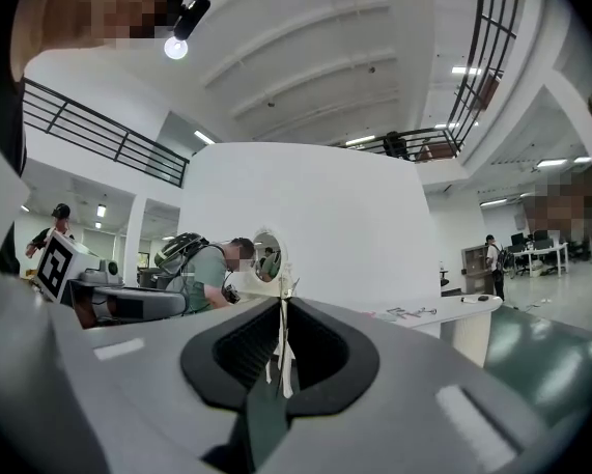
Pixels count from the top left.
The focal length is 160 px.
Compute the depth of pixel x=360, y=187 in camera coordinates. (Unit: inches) 58.4
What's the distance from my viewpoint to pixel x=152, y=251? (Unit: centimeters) 618.3
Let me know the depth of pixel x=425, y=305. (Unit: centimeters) 95.9
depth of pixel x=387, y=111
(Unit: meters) 4.221
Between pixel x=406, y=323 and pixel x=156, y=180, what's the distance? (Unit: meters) 4.119
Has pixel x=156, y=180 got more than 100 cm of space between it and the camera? yes
